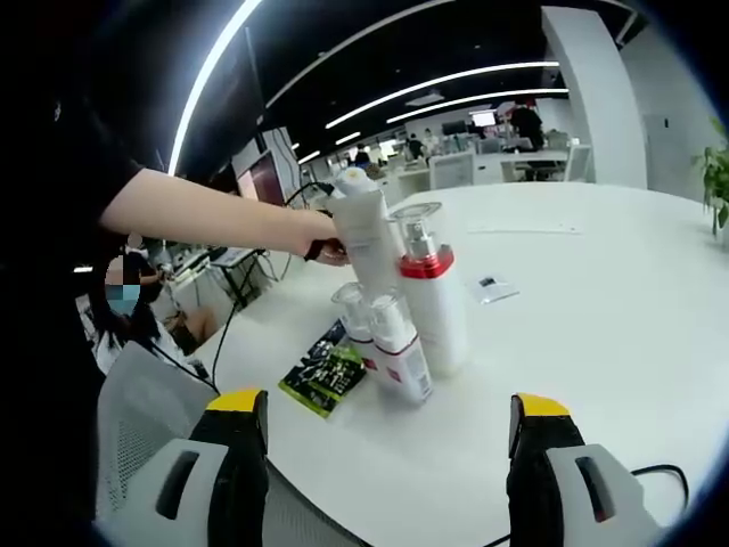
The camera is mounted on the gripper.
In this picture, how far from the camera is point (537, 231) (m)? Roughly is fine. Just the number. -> 0.43
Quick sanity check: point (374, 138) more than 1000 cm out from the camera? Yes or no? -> No
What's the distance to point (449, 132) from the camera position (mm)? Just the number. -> 4212
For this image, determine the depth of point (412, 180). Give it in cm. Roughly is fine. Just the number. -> 247
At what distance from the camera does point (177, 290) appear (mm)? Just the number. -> 1254
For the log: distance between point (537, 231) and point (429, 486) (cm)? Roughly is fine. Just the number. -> 51
